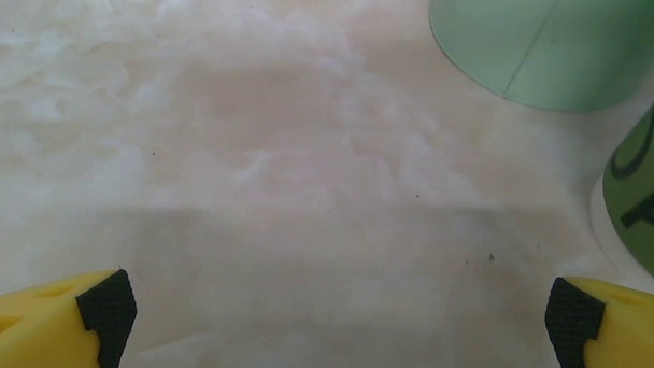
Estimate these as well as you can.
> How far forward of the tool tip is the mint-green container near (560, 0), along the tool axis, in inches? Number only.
3.0
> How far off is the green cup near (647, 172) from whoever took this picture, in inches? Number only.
4.6
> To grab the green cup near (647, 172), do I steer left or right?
right
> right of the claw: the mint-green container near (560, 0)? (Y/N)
Y.
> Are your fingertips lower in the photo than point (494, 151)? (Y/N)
Y.
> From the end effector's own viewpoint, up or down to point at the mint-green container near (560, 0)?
up
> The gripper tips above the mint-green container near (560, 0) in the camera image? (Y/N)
N.
